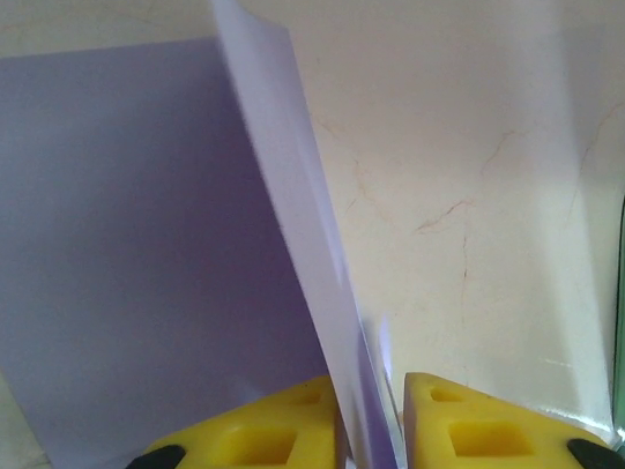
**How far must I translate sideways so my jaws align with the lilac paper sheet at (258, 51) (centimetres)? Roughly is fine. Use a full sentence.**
Compared with the fingertips, the lilac paper sheet at (258, 51) sits off to the side by 3 centimetres left.

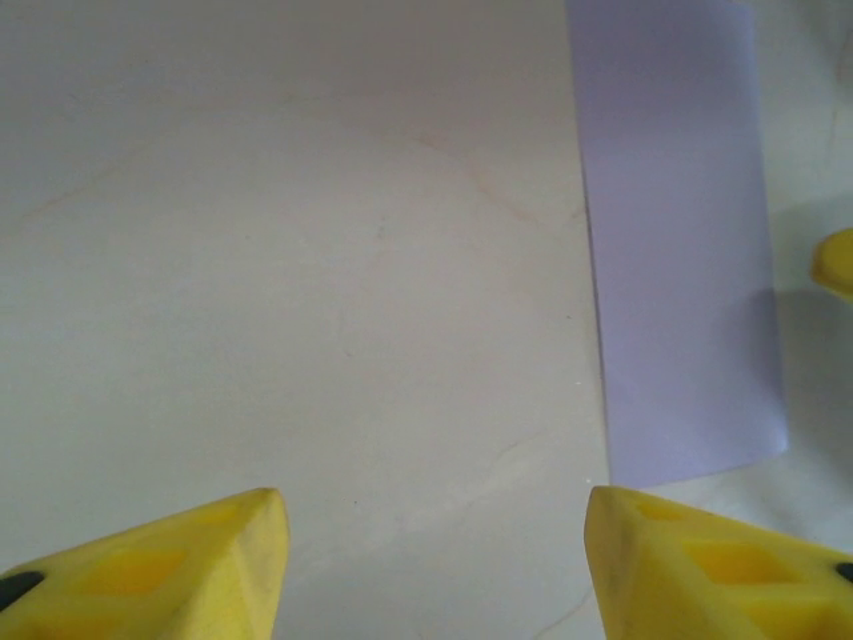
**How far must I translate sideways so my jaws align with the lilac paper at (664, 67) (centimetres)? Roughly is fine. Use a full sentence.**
Compared with the fingertips, the lilac paper at (664, 67) sits off to the side by 10 centimetres right.

